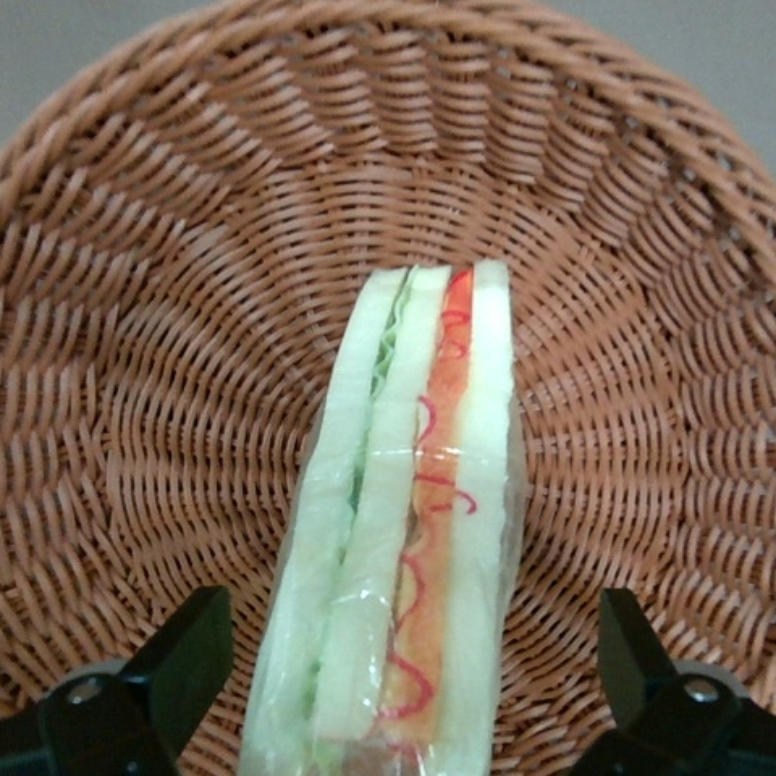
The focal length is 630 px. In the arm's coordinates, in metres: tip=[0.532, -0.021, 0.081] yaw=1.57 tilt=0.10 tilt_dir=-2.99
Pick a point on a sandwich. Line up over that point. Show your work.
Sandwich: pixel (414, 518)
Going straight down, the gripper lands at: (420, 597)
Offset right in the picture ≈ 0.001 m
Offset up in the picture ≈ 0.026 m
Picture right, in the arm's axes = (cos(yaw), sin(yaw)) = (cos(1.57), sin(1.57)) = (0.001, 1.000)
Picture up, in the arm's axes = (-sin(yaw), cos(yaw)) = (-1.000, 0.001)
Move = offset right × picture right + offset up × picture up = 0.001 × (0.001, 1.000) + 0.026 × (-1.000, 0.001) = (-0.026, 0.001) m
Target = tip + move = (0.532, -0.021) + (-0.026, 0.001) = (0.506, -0.020) m
Distance to move = √((-0.026)² + 0.001²) = 0.026 m
Already lined up (within 0.02 m)? 0.026 ≥ 0.02, so no
